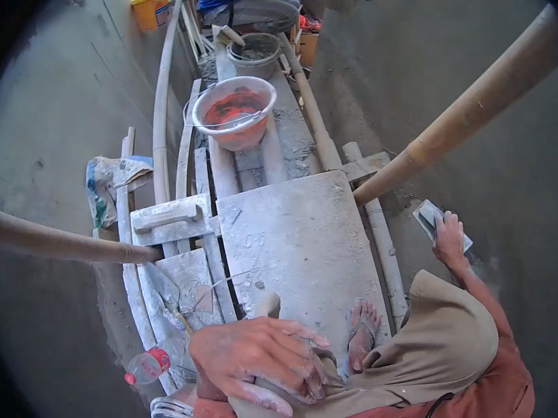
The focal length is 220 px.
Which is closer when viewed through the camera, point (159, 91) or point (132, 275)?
point (132, 275)

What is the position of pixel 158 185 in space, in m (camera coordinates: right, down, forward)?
(-0.495, -0.100, 0.777)

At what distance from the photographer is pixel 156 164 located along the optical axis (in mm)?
798

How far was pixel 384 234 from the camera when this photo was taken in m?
0.731

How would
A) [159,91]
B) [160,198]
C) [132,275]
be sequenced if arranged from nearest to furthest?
[132,275]
[160,198]
[159,91]

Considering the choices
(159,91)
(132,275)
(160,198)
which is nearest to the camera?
(132,275)

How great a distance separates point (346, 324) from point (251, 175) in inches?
23.77

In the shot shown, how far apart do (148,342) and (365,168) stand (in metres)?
1.070

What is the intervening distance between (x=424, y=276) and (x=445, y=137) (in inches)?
9.37

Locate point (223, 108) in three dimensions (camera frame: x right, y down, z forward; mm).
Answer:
(-191, -338, 651)

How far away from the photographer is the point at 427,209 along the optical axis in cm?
51.8

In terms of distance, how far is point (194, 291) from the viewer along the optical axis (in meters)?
0.659

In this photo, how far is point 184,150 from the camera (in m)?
0.827

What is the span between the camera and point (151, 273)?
654 millimetres

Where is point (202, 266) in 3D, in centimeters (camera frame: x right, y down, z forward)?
(-26.4, 19.4, 68.1)

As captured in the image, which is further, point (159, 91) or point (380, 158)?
point (159, 91)

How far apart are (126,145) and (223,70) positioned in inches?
22.85

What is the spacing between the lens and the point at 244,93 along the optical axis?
2.074ft

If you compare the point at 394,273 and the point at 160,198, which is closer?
the point at 394,273

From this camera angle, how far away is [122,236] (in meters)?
0.675

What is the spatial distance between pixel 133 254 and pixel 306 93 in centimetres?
92.5

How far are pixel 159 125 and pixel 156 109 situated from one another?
10.7 centimetres

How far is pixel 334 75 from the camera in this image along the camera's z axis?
3.447ft
